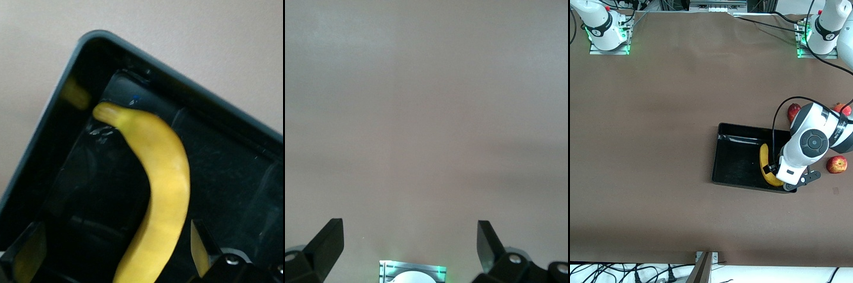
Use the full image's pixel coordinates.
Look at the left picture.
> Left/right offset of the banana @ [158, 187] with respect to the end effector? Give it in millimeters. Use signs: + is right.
29
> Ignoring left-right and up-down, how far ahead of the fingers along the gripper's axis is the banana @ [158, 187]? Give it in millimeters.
44
